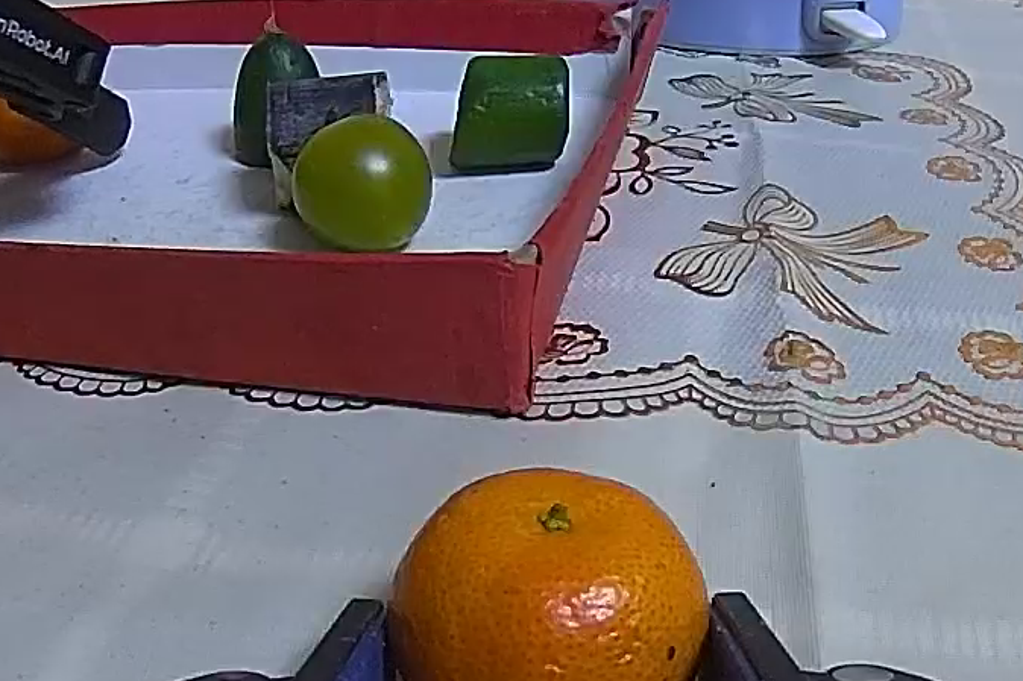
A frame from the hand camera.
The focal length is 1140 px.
The red tray at (451, 329) is the goal: which vertical direction on screen gets the orange at (544, 604) there?
Answer: Up
If the robot picked up the green cut fruit at (510, 103) and carried it over to the orange at (544, 604), would it move up or down in the image?
Answer: Down
I'm curious, is the green cut fruit at (510, 103) wider than 2 cm? Reply YES or NO.
Answer: YES
Tell me: is the orange at (544, 604) closer to or farther from the camera than the red tray at (451, 329)?
Answer: Closer
To be at the orange at (544, 604), must the green cut fruit at (510, 103) go farther from the camera or closer to it?
Answer: Closer
